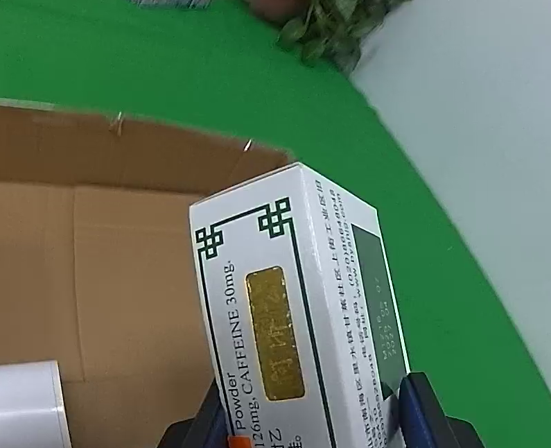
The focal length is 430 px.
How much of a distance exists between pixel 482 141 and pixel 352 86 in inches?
13.48

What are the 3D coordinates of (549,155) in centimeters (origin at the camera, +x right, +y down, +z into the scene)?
(40.9, -11.5, 54.2)

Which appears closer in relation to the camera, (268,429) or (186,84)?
(268,429)

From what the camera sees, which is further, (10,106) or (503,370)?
(503,370)

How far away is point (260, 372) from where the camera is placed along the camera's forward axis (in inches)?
3.70

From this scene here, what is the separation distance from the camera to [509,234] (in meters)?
0.595

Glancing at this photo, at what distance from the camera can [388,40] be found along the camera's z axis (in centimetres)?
84.7

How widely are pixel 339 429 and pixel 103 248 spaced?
27.3 centimetres

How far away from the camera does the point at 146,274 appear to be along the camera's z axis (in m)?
0.316

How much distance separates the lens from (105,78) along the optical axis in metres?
0.484

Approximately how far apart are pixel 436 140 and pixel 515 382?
44.9cm

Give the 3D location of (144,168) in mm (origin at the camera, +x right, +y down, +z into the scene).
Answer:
(-111, -48, 347)

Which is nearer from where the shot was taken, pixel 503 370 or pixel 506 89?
pixel 503 370

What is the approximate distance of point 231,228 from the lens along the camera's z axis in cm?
10.4

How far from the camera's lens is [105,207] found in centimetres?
33.6

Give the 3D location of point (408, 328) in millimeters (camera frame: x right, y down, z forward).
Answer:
(144, 112, 434)

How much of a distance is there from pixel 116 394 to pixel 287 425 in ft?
0.650

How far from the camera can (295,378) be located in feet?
0.295

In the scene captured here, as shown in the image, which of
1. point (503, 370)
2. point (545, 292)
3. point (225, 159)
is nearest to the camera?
point (225, 159)

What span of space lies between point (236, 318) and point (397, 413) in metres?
0.053

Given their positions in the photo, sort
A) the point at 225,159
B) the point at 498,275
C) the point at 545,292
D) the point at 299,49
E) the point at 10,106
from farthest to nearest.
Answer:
1. the point at 299,49
2. the point at 498,275
3. the point at 545,292
4. the point at 225,159
5. the point at 10,106

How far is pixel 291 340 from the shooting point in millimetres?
92

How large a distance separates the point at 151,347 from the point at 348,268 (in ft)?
0.709
